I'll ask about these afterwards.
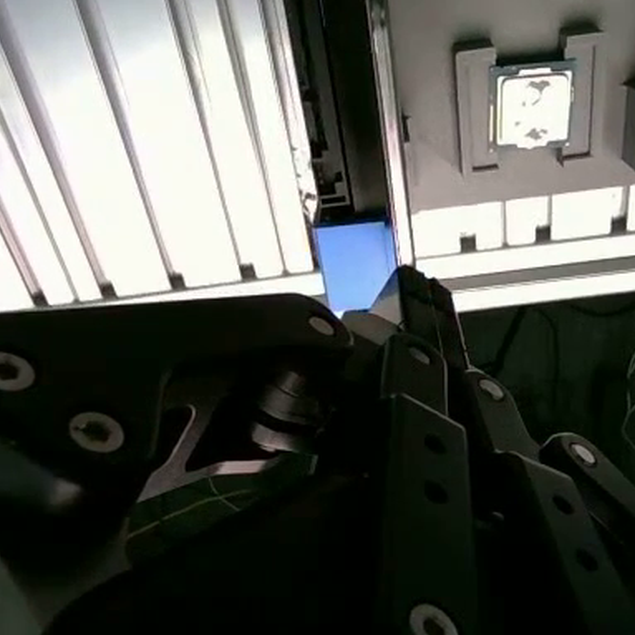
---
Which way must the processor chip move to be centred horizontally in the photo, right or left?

left

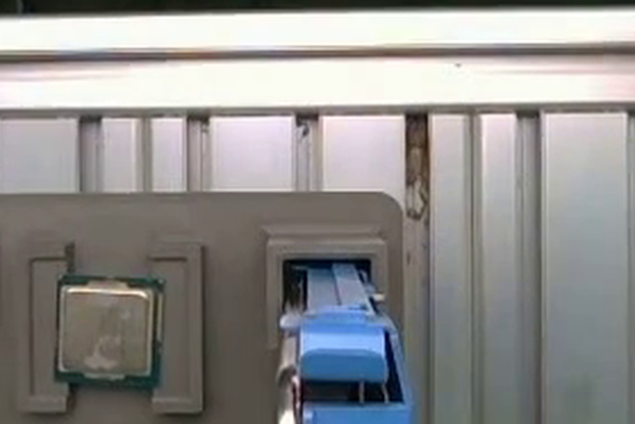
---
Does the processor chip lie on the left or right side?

left

